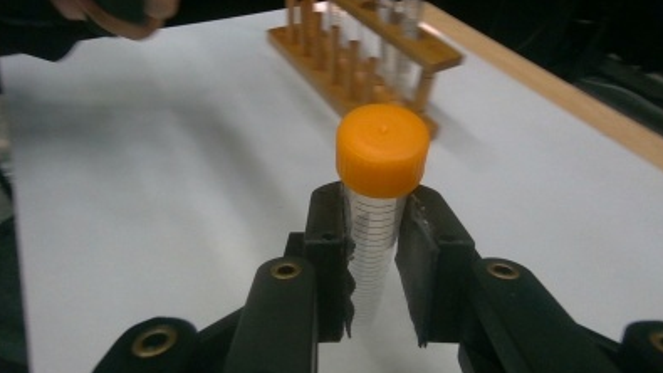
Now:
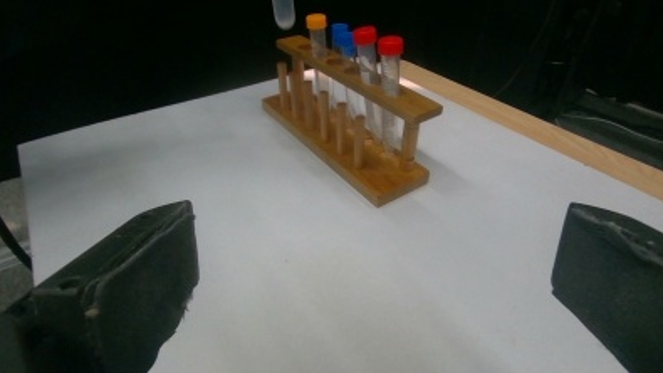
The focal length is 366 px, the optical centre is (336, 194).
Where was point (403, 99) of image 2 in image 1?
[422, 44]
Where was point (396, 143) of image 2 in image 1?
[408, 92]
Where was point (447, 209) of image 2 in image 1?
[453, 168]
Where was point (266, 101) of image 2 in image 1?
[271, 33]
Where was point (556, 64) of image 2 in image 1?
[584, 23]
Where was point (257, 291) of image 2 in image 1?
[248, 235]
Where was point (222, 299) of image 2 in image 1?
[212, 241]
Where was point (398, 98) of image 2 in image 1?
[417, 42]
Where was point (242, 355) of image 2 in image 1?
[229, 298]
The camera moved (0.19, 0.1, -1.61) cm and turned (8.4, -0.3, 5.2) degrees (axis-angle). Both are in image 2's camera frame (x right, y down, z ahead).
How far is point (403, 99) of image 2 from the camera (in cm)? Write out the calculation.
Match in image 1: (422, 44)
Lens distortion: small
With the camera's turn undone = (422, 44) rotated by (-8.4, 0.3, -5.2) degrees = (409, 97)
Parallax in x = 409 - 403 = 6 px, too small to triangulate
Depth by eye: about 32.4 cm
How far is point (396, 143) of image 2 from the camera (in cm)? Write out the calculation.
Match in image 1: (408, 92)
Lens distortion: small
With the camera's turn undone = (408, 92) rotated by (-8.4, 0.3, -5.2) degrees = (401, 142)
Parallax in x = 401 - 396 = 5 px, too small to triangulate
Depth by eye: about 36.1 cm
